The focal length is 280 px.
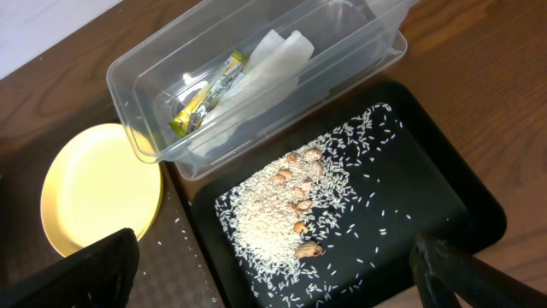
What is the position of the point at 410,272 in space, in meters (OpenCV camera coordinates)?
(0.144, 0.123, 0.283)

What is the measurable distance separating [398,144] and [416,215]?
80mm

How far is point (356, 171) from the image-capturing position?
0.318 metres

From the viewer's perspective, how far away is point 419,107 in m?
0.306

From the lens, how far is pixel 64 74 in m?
0.455

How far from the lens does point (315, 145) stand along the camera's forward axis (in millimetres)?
335

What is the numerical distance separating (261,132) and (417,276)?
26.8 cm

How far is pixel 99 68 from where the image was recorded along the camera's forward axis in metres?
0.441

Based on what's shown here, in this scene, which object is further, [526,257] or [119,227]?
[119,227]

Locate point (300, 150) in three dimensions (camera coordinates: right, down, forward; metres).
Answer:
(0.036, -0.003, 0.337)

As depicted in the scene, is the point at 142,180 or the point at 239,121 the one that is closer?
the point at 239,121

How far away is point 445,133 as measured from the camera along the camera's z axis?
30.7 centimetres

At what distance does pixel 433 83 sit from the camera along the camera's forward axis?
1.059 feet

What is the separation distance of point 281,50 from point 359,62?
95mm

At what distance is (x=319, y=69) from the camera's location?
0.892 feet

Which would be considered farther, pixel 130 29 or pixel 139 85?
pixel 130 29

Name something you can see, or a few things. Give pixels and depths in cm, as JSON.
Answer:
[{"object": "white napkin", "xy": [266, 63], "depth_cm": 34.4}, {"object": "black tray", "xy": [427, 188], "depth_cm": 29.8}, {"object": "green-and-orange wrapper", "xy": [205, 94], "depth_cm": 35.2}]

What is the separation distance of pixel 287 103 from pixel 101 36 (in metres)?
0.357
